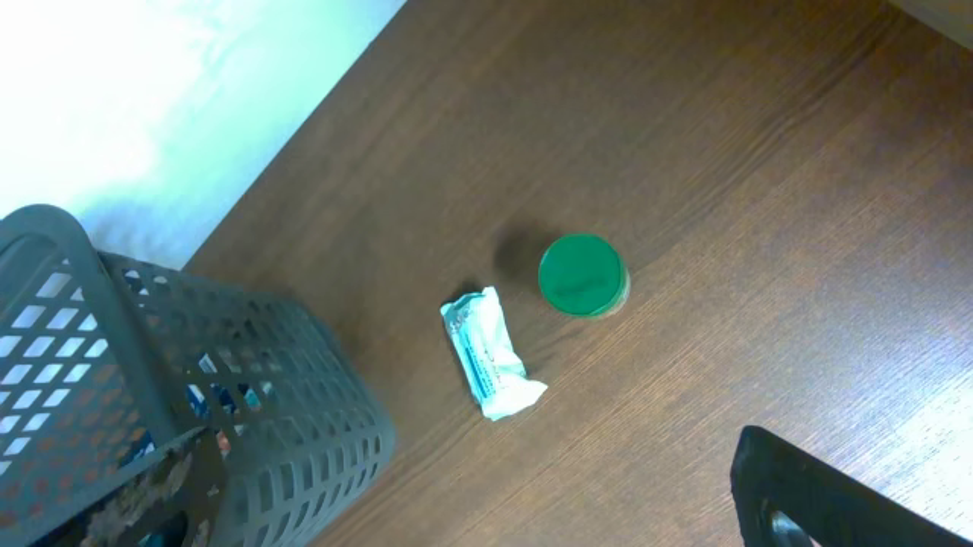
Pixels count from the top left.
> narrower than 1 in, the green-lidded jar? Return a boolean.
False
